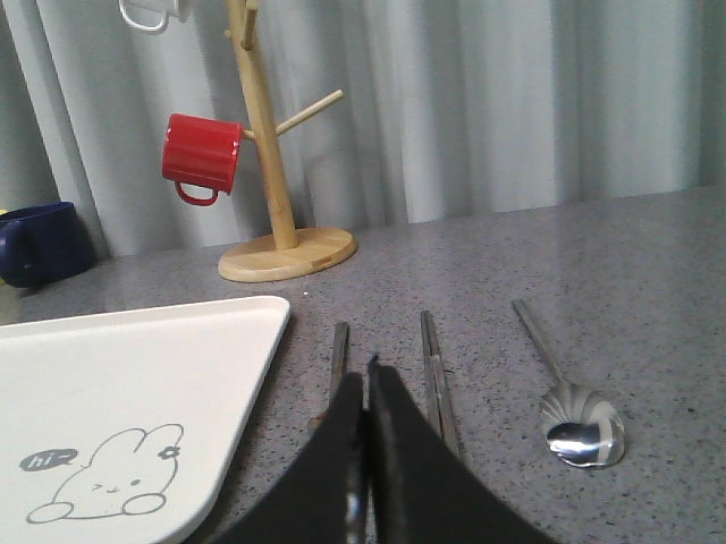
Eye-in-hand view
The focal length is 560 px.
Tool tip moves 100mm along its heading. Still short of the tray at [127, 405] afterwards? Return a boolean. True
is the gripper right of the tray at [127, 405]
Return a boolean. True
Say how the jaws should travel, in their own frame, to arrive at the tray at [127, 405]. 151mm to the left, then 141mm down, then 202mm forward
